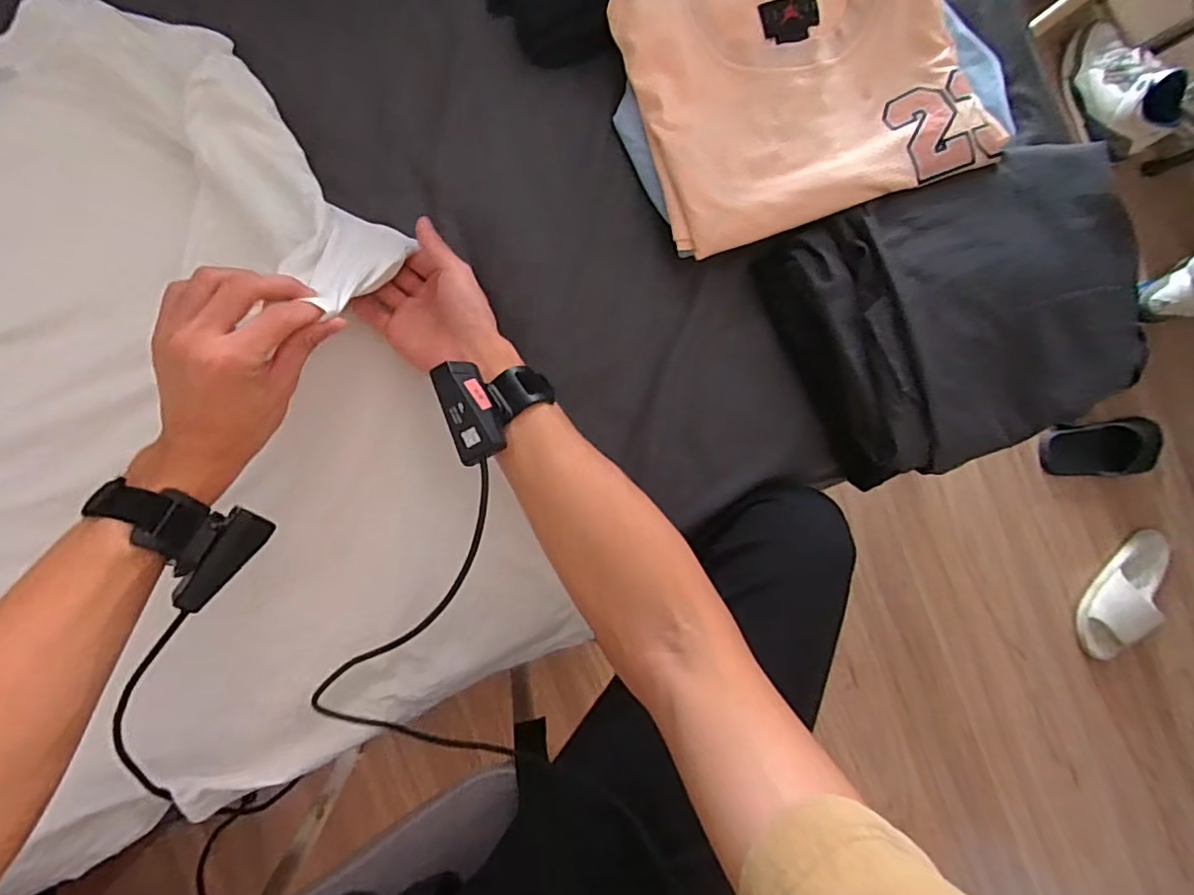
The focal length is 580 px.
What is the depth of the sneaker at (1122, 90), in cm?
112.6
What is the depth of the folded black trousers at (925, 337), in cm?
56.5
